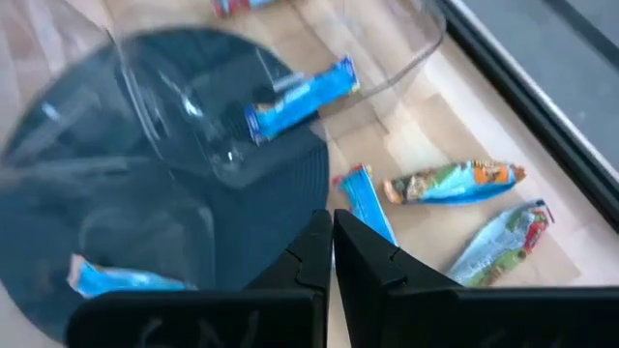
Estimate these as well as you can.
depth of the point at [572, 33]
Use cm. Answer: 130.6 centimetres
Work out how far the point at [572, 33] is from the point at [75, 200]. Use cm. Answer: 177.9 centimetres
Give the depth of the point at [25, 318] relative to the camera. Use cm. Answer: 31.2 centimetres
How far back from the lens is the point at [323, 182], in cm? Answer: 32.8 centimetres
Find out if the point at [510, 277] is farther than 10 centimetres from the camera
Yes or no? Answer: Yes
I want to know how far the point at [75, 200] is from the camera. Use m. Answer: 0.342 metres
